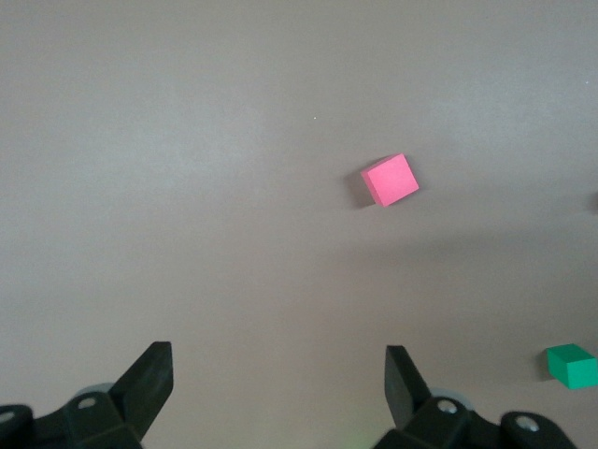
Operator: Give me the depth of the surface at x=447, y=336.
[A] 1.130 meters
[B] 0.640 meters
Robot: B
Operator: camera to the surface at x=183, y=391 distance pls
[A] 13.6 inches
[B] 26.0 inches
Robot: B
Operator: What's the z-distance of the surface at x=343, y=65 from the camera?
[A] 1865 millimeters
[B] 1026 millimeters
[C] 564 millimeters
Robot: C
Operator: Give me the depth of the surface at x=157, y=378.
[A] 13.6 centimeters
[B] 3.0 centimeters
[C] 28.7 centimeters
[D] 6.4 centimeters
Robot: A
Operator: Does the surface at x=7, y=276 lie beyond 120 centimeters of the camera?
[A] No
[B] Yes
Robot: A
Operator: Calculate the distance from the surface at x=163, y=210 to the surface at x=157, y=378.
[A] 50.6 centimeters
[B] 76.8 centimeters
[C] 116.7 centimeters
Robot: A
